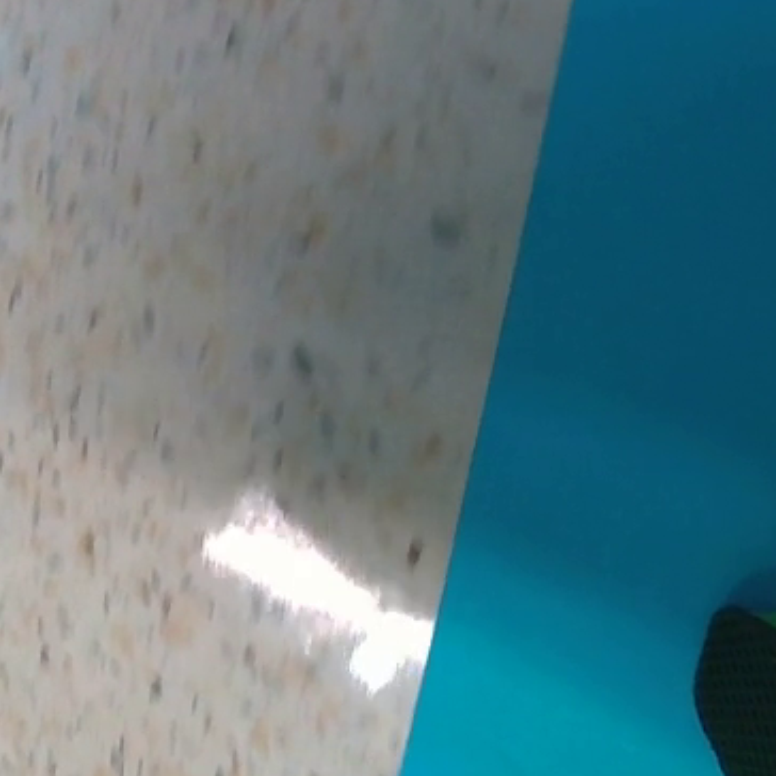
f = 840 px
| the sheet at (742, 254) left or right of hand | Right |
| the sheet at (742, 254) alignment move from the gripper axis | Right by 46mm / up by 42mm |
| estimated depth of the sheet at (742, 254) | 88mm |
